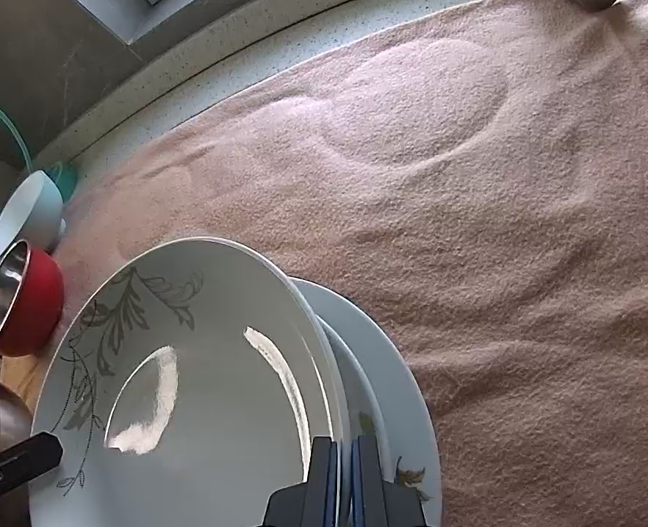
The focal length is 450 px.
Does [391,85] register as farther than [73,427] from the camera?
Yes

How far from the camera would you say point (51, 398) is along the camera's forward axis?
0.20m

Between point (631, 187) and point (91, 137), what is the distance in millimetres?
666

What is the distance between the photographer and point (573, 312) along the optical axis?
0.530ft

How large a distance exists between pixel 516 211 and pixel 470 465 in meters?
0.11

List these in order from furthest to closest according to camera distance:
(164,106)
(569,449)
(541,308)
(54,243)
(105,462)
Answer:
(164,106)
(54,243)
(105,462)
(541,308)
(569,449)

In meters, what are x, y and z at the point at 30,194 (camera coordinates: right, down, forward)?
(-0.337, -0.092, 0.442)

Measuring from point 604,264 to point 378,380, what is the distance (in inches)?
4.16

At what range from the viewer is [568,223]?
17.8 cm

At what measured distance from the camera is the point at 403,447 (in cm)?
14.3

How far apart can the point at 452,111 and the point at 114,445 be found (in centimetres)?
25.0

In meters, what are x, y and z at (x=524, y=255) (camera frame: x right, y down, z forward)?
(0.086, -0.005, 0.182)

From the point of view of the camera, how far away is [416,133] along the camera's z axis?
244 mm

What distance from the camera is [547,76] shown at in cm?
21.8

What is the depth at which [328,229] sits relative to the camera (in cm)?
23.7

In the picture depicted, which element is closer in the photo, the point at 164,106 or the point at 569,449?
the point at 569,449

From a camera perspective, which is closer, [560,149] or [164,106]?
[560,149]

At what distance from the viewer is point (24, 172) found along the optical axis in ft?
2.15

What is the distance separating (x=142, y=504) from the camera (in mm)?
171

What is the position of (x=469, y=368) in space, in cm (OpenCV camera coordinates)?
(5.8, 4.1, 17.0)

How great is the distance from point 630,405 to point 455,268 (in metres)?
0.10

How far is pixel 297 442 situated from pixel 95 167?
0.55 meters

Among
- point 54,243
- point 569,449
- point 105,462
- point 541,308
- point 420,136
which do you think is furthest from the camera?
point 54,243
